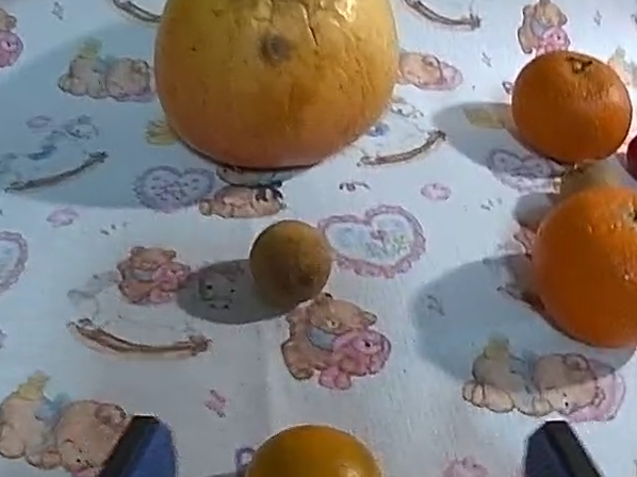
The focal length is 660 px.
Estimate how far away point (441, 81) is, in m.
0.290
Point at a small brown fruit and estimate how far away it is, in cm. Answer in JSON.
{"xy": [291, 256], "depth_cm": 18.3}
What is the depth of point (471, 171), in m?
0.245
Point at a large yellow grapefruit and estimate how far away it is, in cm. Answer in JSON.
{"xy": [273, 59], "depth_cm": 19.0}
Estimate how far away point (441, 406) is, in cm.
17.3
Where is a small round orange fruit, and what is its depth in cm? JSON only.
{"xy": [610, 261], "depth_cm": 16.8}
